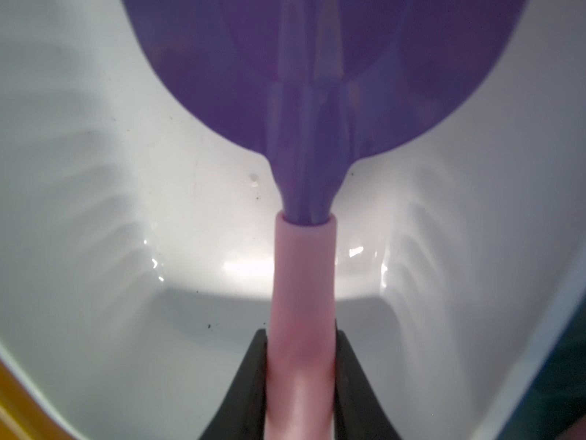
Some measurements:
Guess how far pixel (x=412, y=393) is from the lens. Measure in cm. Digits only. 11.3
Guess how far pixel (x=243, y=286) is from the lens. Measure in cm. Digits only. 14.4
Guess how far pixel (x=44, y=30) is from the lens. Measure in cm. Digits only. 7.9
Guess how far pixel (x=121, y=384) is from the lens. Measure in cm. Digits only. 12.1
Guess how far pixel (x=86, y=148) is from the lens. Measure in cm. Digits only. 9.8
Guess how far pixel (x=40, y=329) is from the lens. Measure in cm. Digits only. 9.2
